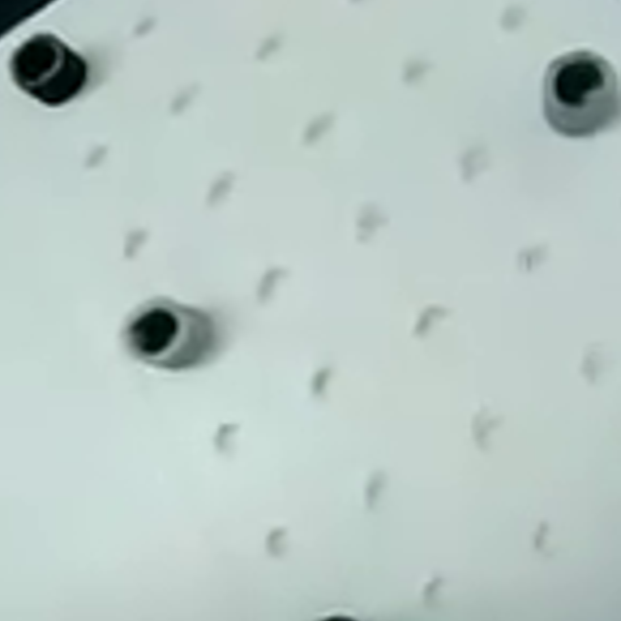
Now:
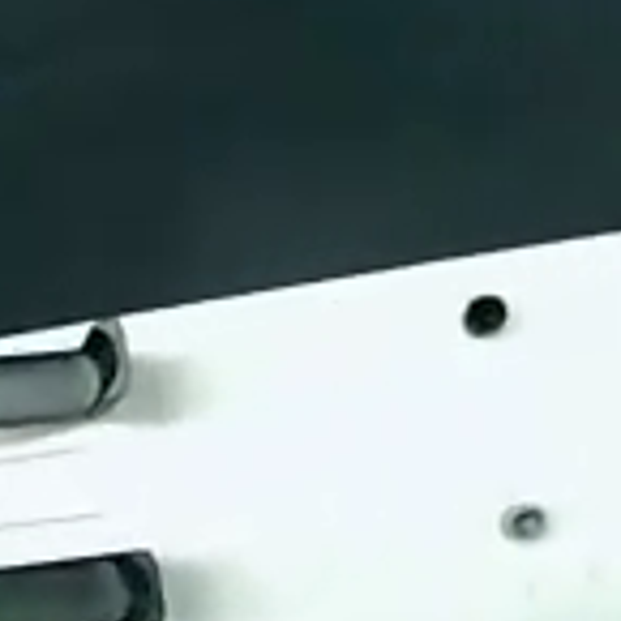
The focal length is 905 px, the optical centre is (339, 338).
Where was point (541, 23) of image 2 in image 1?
out of view
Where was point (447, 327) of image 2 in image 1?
[20, 107]
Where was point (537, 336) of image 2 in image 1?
[135, 65]
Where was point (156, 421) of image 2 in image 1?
out of view
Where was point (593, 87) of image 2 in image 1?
out of view
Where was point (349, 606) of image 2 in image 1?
out of view
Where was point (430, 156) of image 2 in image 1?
out of view
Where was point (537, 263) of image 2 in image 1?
out of view
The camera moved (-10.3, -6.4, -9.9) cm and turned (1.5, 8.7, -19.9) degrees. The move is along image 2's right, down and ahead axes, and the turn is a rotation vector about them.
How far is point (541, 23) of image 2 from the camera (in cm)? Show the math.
Match in image 1: out of view, so can't triangulate
Depth by eye ≈ 29.1 cm
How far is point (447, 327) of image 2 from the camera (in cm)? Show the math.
Match in image 1: (20, 107)
Lens distortion: too large to triangulate
Depth by eye ≈ 26.4 cm
